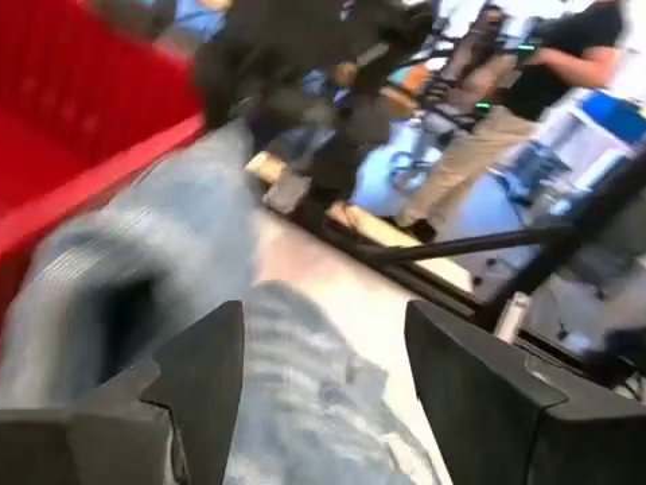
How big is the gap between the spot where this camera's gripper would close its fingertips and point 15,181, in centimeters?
53.8

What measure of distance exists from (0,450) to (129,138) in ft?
1.964

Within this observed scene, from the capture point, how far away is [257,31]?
0.233m

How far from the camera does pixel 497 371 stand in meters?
0.071

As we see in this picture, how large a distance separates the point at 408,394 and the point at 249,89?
503mm

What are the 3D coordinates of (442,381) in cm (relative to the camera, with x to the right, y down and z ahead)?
(2.3, 2.7, 8.8)

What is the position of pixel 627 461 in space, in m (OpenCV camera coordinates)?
(0.032, 0.023, 0.048)

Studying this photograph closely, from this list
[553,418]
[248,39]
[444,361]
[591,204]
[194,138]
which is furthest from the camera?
[591,204]

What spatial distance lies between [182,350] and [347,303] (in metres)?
0.636

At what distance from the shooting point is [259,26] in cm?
23.3

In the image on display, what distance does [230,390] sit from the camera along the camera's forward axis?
0.288ft

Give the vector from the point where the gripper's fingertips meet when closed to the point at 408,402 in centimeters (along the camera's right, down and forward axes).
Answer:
(11.4, 19.7, 49.3)

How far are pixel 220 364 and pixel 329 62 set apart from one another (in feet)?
0.687

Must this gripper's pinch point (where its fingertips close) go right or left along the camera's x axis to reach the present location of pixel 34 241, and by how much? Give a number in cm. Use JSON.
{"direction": "left", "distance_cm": 17.2}

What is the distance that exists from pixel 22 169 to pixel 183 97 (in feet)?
0.721

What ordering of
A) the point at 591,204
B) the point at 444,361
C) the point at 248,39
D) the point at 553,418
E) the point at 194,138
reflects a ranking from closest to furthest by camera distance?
the point at 553,418
the point at 444,361
the point at 248,39
the point at 194,138
the point at 591,204

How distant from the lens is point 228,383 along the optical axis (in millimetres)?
85

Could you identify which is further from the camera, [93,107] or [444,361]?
[93,107]

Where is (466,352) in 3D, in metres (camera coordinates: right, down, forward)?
(0.025, 0.019, 0.078)

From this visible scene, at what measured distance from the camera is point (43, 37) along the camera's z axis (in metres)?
0.508

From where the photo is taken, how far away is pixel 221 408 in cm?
8.0

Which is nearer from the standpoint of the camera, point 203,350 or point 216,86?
point 203,350

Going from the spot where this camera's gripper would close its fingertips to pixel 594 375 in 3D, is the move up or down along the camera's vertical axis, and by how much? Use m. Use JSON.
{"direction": "down", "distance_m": 0.221}

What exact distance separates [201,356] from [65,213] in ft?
0.791

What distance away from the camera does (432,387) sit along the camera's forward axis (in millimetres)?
92

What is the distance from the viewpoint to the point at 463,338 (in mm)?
84

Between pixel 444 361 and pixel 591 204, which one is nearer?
pixel 444 361
